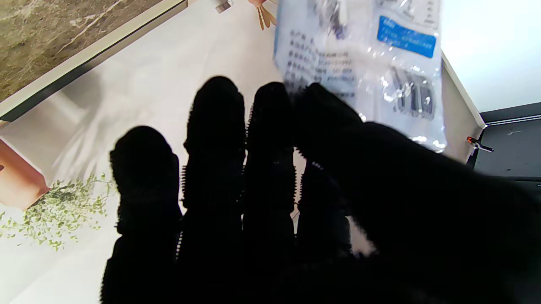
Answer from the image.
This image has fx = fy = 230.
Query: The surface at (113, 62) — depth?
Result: 0.543 m.
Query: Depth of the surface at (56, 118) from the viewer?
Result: 0.494 m.
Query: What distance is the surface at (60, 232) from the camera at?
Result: 0.489 m.
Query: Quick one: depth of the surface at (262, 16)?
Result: 0.702 m.
